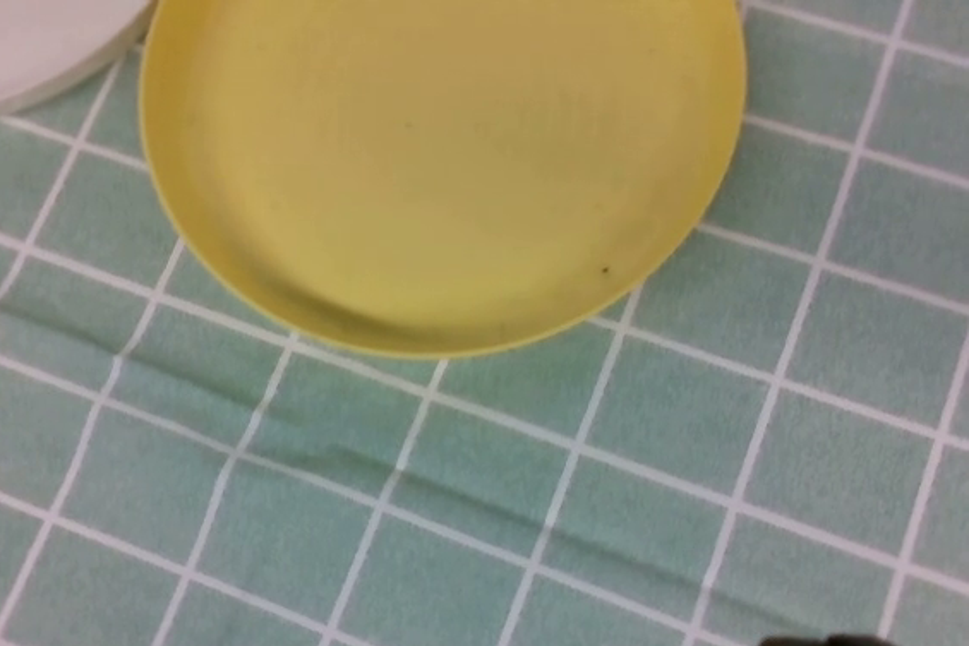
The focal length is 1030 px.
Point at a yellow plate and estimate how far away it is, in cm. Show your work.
Pixel: (446, 155)
Edge pixels: (153, 179), (722, 179)
Apparent span = 722 − 153 = 569 px
Physical span ≈ 17.9 cm
Depth = focal length × physical span ÷ apparent span = 1030 × 17.9 ÷ 569 = 32.4 cm
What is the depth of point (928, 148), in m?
0.334
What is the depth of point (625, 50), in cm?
34.7
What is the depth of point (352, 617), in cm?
31.8
